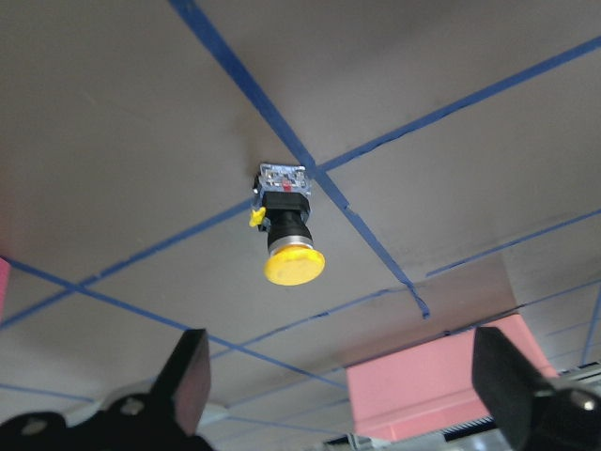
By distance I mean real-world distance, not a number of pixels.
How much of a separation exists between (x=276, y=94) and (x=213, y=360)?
447mm

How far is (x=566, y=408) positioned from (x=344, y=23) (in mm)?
196

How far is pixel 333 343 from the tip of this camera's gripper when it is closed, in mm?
493

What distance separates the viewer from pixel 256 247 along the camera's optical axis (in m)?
0.386

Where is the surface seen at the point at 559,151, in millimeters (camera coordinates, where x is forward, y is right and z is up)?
(349, 200, 58)

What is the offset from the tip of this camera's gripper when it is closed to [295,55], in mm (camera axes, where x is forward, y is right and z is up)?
(75, -18, 128)

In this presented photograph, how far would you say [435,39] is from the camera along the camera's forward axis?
9.49 inches

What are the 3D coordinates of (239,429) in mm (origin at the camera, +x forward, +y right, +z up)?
(1008, -157, -472)

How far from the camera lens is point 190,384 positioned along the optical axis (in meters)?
0.121

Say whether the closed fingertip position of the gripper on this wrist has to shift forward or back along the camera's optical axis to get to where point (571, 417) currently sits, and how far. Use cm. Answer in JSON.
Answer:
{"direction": "back", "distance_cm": 6.8}

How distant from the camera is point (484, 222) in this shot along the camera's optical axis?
0.423 meters

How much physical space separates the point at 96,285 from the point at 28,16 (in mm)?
250

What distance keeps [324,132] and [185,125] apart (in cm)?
8.7

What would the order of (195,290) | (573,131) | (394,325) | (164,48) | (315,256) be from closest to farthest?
(164,48) < (315,256) < (573,131) < (195,290) < (394,325)

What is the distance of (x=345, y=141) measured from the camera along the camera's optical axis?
11.61 inches

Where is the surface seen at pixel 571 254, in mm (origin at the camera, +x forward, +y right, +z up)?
(527, 317, -36)

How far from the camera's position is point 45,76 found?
0.219 m

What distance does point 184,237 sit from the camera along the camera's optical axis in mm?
352

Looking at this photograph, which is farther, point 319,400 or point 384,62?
point 319,400

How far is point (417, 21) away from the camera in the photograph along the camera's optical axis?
23.0cm

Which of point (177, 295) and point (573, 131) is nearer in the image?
point (573, 131)

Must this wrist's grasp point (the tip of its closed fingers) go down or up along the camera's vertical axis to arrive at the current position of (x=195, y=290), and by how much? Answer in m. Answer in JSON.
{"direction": "down", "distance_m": 0.026}

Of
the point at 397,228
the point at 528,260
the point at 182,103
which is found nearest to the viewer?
the point at 182,103

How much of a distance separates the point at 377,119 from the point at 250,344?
0.386m

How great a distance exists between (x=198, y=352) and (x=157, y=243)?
0.243 m

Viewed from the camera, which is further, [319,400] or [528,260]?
[319,400]

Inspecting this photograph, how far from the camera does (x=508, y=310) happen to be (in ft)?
2.171
